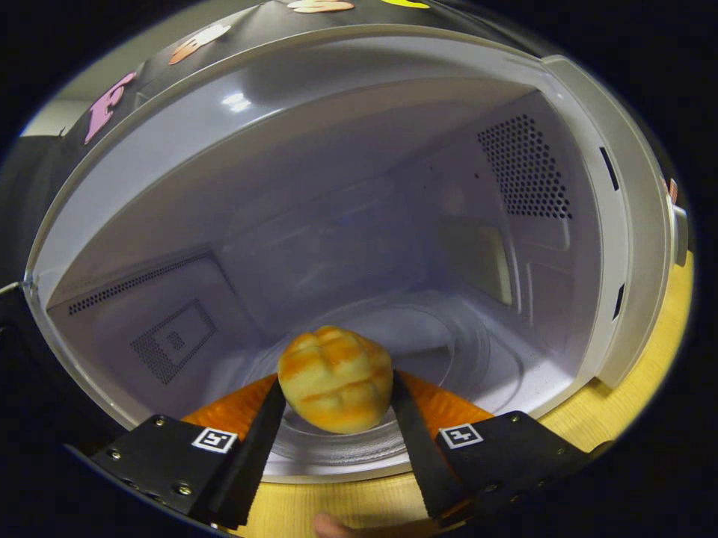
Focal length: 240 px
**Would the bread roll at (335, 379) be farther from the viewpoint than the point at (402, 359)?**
no

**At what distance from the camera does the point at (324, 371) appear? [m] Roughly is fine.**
0.11 meters

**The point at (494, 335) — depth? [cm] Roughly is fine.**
17 centimeters

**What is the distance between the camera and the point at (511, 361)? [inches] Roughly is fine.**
5 inches

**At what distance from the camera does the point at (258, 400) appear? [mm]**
97 millimeters

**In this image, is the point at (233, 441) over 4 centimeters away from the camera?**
yes

